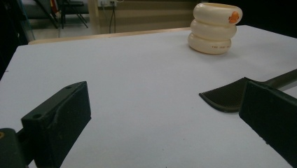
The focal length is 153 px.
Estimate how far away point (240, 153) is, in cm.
15.2
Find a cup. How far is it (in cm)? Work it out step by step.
Position in the image: (214, 28)
Endpoints: (191, 24), (235, 32)
Apparent span = √((235 − 191)² + (32 − 24)²) = 45 px
Actual span ≈ 9.7 cm
Depth = focal length × actual span ÷ apparent span = 153 × 9.7 ÷ 45 = 33.0 cm
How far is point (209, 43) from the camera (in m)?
0.339
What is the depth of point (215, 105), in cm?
20.5
